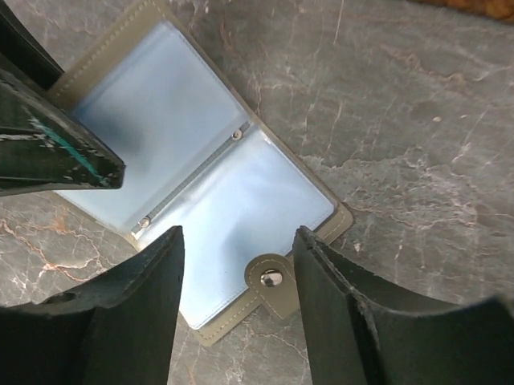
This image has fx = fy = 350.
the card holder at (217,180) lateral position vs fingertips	0.012 m to the left
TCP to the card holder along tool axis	0.046 m
